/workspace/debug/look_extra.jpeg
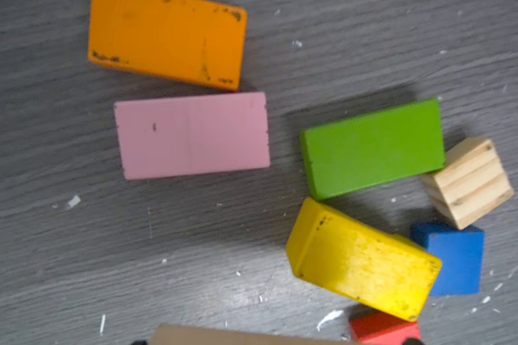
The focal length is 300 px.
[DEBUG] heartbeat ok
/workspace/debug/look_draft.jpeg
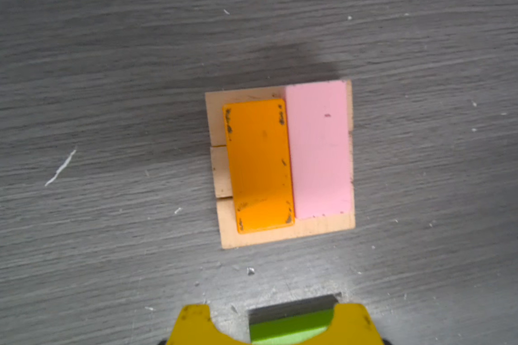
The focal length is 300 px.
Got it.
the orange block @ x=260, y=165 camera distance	143 millimetres
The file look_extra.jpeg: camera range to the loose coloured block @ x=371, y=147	129 millimetres
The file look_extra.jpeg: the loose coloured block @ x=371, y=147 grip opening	29 millimetres
